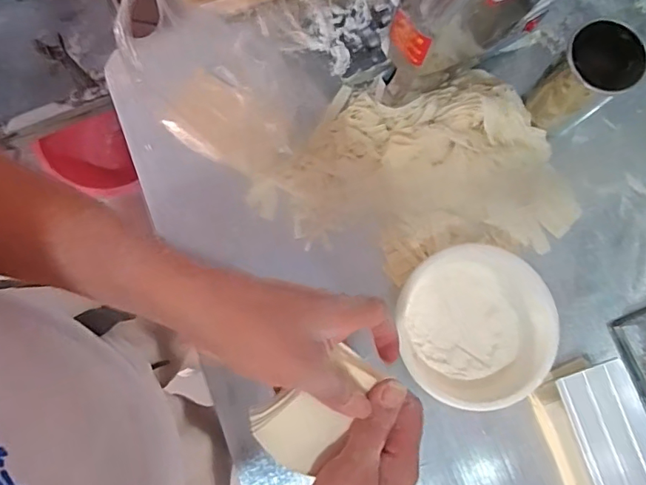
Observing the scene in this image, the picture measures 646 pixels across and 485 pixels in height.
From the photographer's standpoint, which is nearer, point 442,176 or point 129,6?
point 129,6

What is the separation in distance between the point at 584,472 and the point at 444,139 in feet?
1.493

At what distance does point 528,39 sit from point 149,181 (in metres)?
0.590

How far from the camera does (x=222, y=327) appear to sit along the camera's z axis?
28.4 cm

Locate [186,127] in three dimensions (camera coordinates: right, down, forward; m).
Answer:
(-0.184, -0.156, 0.672)

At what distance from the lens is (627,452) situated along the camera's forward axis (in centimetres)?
62.7

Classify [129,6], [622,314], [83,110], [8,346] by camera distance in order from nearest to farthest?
[8,346]
[129,6]
[622,314]
[83,110]

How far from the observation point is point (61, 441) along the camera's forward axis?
33.3 centimetres

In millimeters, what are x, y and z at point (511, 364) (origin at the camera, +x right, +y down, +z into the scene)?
(241, 156, 630)

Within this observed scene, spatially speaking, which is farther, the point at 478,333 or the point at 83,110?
the point at 83,110

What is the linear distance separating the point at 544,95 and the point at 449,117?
13.4 centimetres

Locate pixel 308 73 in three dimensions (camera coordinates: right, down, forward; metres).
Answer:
(-0.021, -0.246, 0.717)

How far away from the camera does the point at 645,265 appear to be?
61.0 cm

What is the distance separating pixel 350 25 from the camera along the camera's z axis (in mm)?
727

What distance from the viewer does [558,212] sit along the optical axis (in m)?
0.682

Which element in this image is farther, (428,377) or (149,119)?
(149,119)

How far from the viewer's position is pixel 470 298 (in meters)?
0.648

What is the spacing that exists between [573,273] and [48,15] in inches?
43.37

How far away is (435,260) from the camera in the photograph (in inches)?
24.49

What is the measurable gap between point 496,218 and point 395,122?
0.630 ft

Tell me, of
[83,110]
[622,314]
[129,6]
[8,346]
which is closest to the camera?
[8,346]

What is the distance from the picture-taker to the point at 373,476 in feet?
1.069

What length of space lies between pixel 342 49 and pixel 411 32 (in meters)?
0.264
